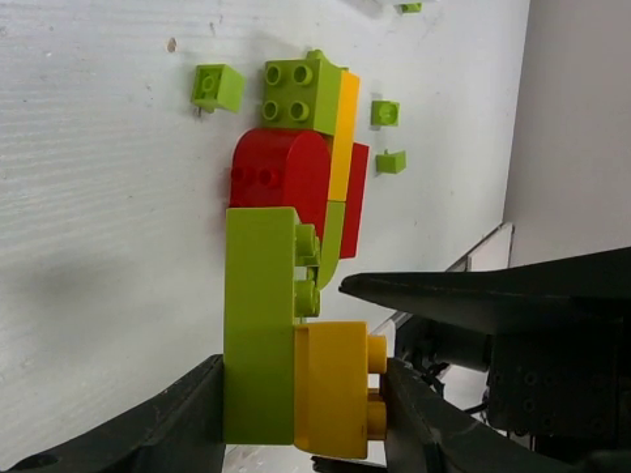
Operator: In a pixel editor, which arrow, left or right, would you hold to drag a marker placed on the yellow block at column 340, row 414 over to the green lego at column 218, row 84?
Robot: Left.
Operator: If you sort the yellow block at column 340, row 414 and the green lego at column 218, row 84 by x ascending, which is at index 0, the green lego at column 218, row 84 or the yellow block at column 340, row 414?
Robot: The green lego.
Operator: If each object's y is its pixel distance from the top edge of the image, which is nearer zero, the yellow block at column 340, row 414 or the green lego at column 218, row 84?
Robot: The green lego.
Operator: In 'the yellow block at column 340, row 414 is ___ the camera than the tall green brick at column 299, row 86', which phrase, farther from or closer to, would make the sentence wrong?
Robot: Farther from.
